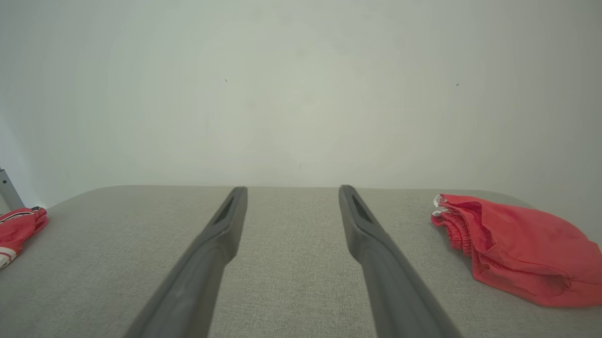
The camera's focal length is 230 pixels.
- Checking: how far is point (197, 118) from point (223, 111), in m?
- about 0.087 m
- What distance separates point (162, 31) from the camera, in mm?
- about 602 mm
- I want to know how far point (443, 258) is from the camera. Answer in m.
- about 0.289 m
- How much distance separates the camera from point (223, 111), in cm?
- about 65.4 cm
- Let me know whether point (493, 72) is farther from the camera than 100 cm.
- no
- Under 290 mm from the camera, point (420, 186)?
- no
